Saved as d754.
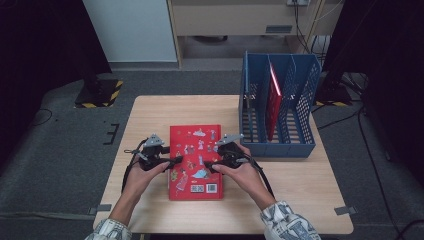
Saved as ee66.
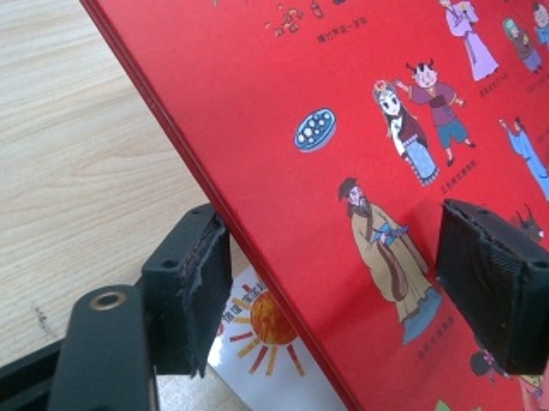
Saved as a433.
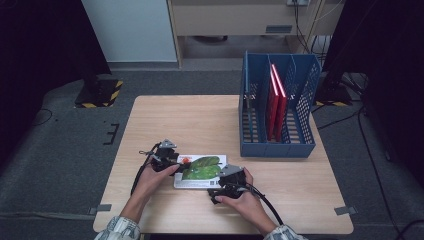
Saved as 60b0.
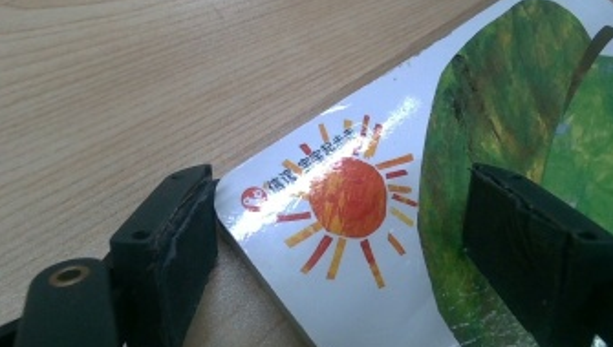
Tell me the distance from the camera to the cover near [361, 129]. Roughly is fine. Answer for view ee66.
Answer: I'd estimate 9 centimeters.
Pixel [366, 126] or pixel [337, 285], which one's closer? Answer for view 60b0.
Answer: Looks like pixel [337, 285].
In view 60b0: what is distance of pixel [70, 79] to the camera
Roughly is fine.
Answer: About 12 centimeters from the camera.
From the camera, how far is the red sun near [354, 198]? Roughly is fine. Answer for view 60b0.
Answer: Roughly 10 centimeters.
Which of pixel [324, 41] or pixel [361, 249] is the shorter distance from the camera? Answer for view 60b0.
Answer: Pixel [361, 249] sits closer.
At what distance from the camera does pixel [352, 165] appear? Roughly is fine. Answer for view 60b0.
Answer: I'd estimate 11 centimeters.
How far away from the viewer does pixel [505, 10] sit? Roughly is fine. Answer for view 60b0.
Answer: 16 centimeters, roughly.
